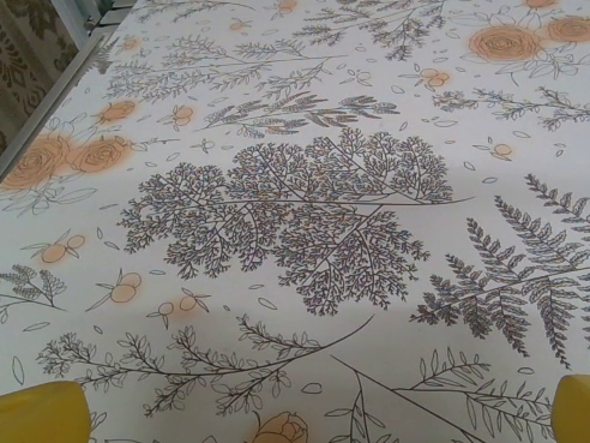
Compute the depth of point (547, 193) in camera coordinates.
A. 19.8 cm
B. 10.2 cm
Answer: A
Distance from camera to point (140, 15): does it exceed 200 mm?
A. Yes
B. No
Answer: A
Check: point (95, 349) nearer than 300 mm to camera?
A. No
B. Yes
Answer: B
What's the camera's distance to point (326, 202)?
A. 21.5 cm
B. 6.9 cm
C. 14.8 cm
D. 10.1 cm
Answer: A
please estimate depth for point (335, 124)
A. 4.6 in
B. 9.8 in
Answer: B
